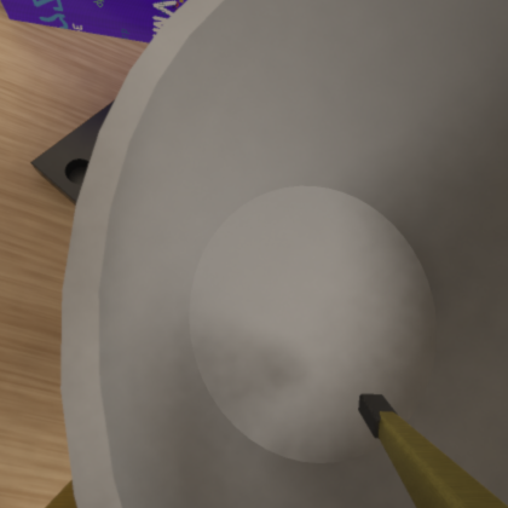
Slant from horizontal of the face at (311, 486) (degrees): 68°
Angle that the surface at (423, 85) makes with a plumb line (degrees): 8°
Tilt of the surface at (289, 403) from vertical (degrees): 90°
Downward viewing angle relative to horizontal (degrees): 69°
